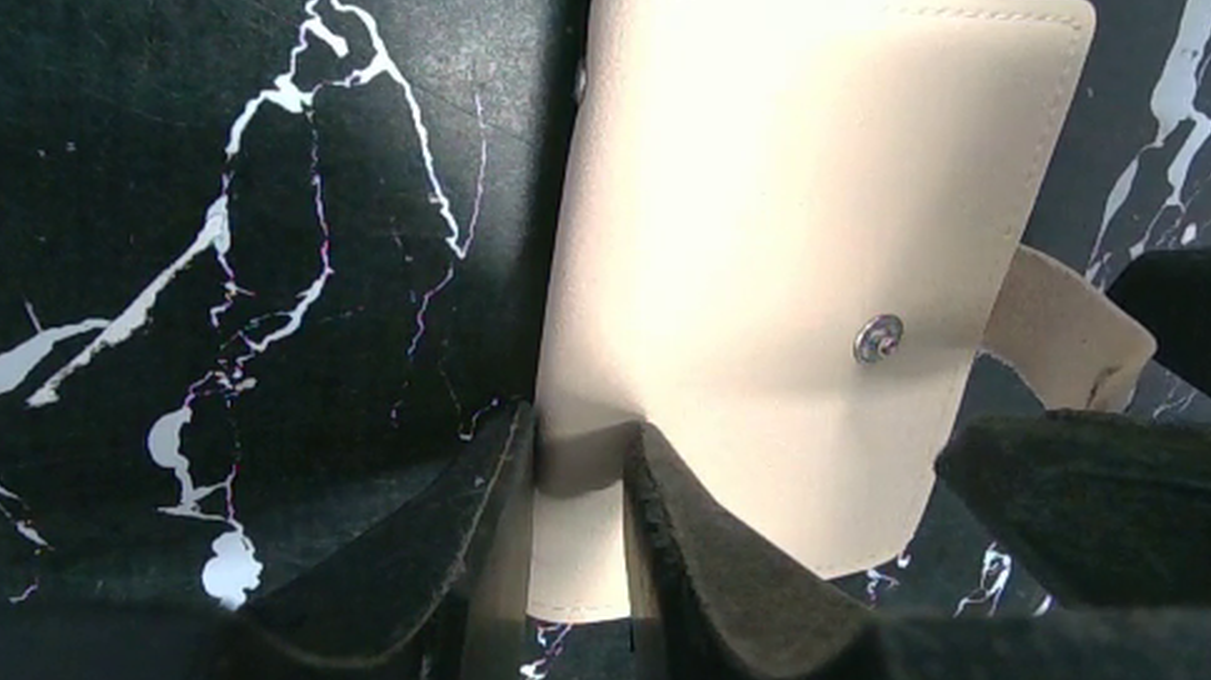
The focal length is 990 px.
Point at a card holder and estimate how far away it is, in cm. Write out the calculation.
Location: (806, 288)
Edges: (551, 282), (1151, 342)
Size in the image = √((1151 - 551)² + (342 - 282)²) = 603 px
Physical size ≈ 9.2 cm
Depth = focal length × physical size / size in the image = 990 × 9.2 / 603 = 15.1 cm
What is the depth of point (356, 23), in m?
0.117
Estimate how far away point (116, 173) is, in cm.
11.5
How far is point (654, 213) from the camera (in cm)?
12.8
